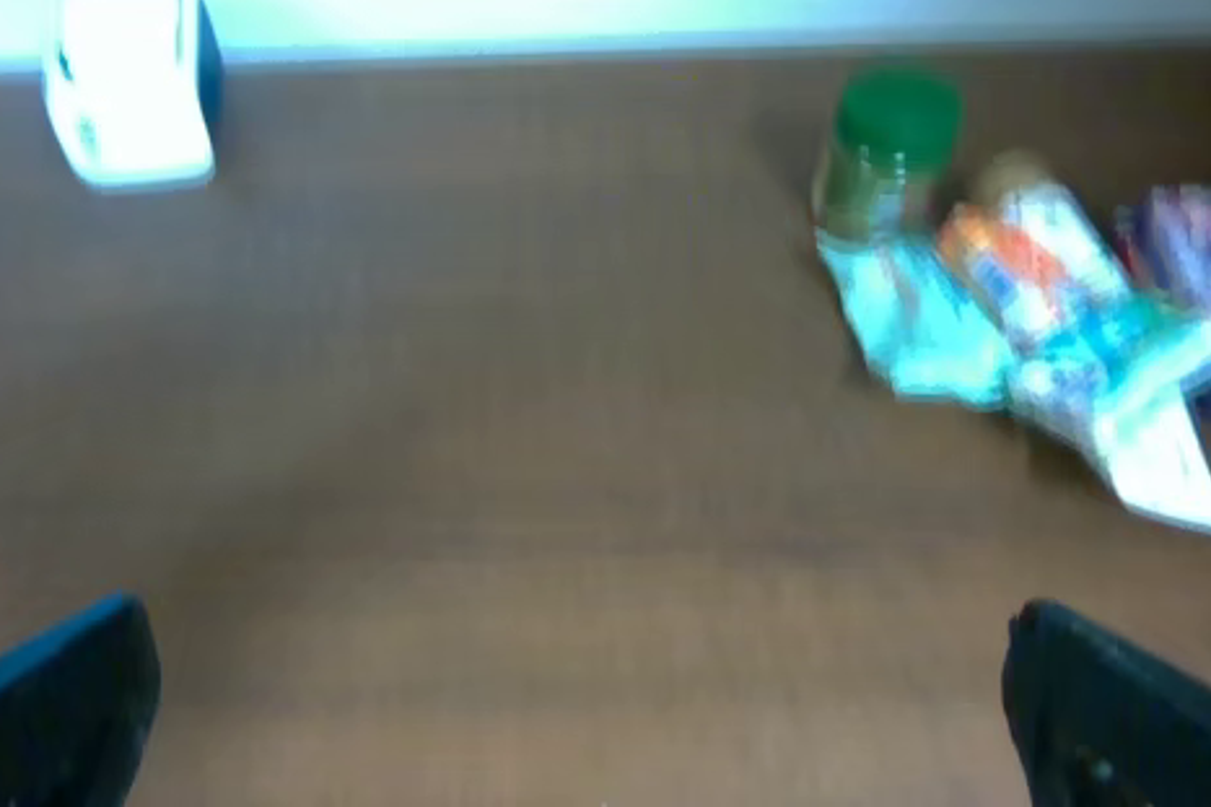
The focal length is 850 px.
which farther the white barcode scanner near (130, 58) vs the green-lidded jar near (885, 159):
The white barcode scanner
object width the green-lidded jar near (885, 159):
6.1 cm
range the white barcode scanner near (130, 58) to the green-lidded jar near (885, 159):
45.8 cm
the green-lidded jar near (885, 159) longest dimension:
9.8 cm
